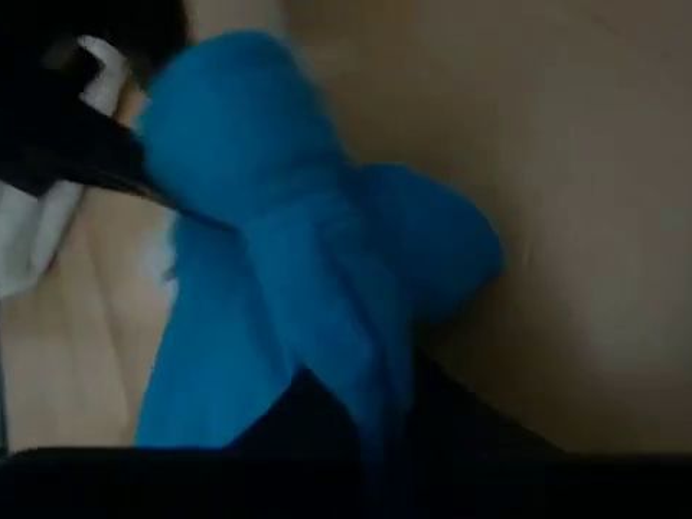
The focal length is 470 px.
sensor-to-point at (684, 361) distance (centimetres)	8
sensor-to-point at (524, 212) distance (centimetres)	10
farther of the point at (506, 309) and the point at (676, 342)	point at (506, 309)
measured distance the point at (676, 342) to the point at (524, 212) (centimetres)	4
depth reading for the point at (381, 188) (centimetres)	10
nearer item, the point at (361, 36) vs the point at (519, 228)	point at (519, 228)
